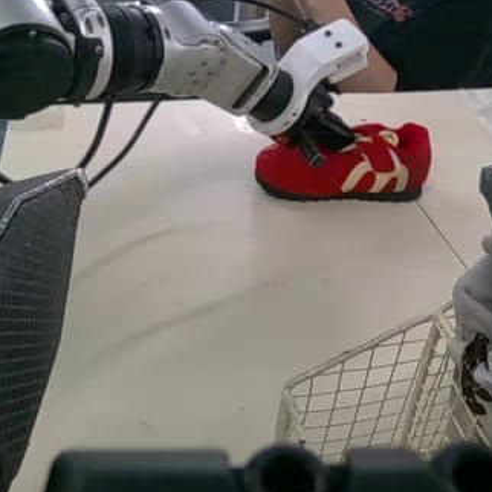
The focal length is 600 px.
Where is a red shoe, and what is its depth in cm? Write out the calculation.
Pixel: (385, 167)
Opposite edges: (257, 162), (430, 162)
Apparent size = 430 − 257 = 173 px
Real size ≈ 15.7 cm
Depth = focal length × real size ÷ apparent size = 600 × 15.7 ÷ 173 = 54.5 cm
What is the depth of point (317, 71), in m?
0.490
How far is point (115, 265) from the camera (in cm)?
47.1
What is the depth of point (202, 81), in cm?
44.2
